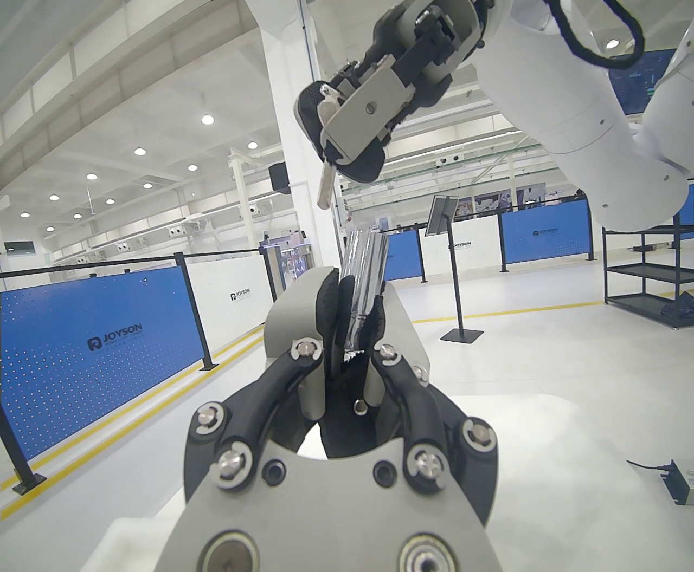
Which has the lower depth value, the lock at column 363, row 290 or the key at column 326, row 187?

lock

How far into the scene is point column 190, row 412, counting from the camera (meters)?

1.87

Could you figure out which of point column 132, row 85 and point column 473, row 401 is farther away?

point column 132, row 85

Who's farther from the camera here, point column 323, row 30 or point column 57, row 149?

point column 57, row 149

